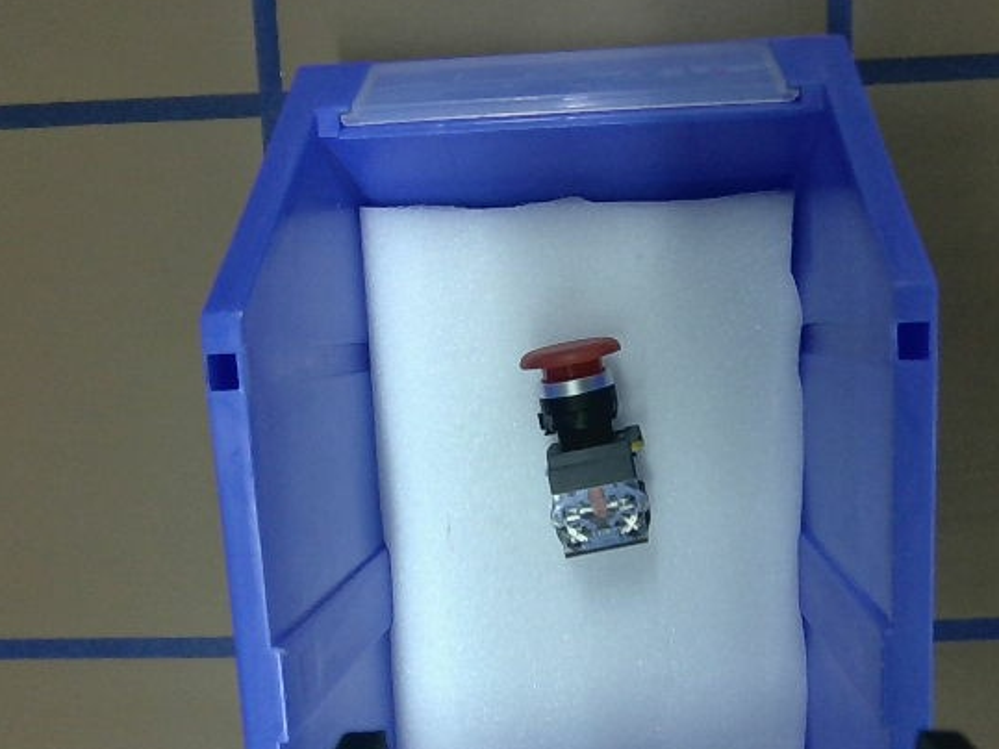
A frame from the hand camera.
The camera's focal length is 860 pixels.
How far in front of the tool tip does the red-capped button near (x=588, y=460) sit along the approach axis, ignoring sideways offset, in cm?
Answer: Roughly 16.1 centimeters ahead of the tips.
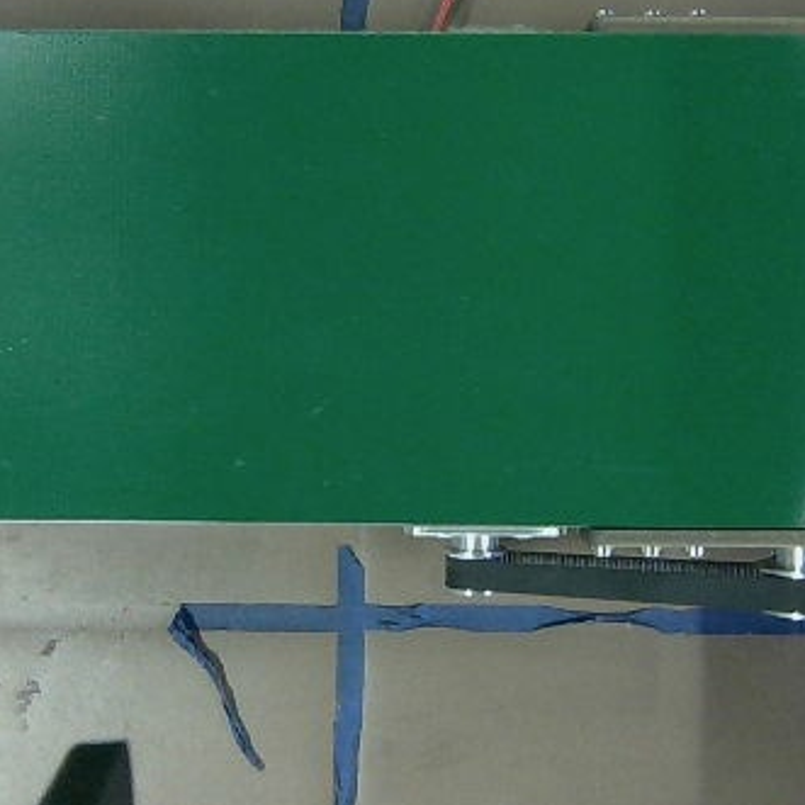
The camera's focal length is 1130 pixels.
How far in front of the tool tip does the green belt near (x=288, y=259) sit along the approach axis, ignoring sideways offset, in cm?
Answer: Roughly 19.4 centimeters ahead of the tips.
